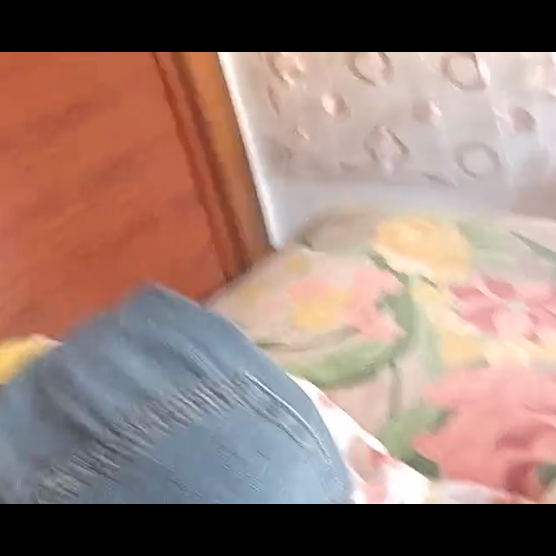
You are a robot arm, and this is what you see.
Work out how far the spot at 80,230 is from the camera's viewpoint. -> 76.5 cm
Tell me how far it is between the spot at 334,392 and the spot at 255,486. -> 57.1 cm
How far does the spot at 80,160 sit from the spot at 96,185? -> 4.9 cm
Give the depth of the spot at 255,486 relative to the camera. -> 13.0 cm
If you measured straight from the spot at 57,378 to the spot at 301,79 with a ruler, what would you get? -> 177.0 cm
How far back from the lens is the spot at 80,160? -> 76.3 cm
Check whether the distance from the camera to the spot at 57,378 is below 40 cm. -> yes
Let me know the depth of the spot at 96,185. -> 79.2 cm
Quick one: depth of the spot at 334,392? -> 68.8 cm
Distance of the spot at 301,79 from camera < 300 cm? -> yes
